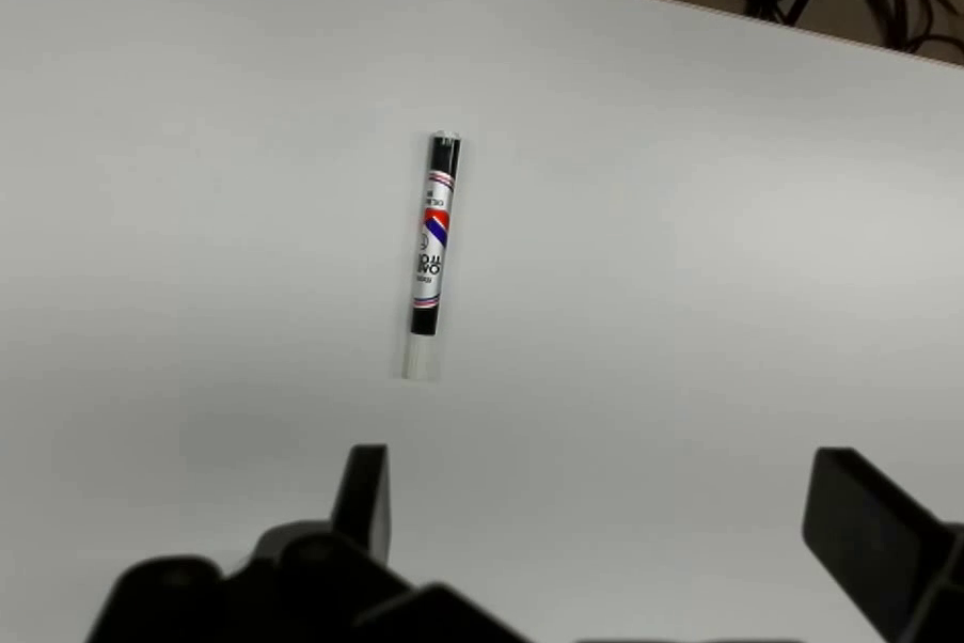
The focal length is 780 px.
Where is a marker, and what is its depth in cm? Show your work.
Position in the image: (445, 142)
Edge pixels: (417, 380), (446, 131)
Apparent span = sqrt((446 - 417)**2 + (380 - 131)**2) = 251 px
Real span ~ 15.0 cm
Depth = focal length * real span / apparent span = 780 * 15.0 / 251 = 46.6 cm
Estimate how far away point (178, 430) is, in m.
0.462
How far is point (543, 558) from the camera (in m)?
0.539
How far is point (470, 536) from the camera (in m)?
0.522
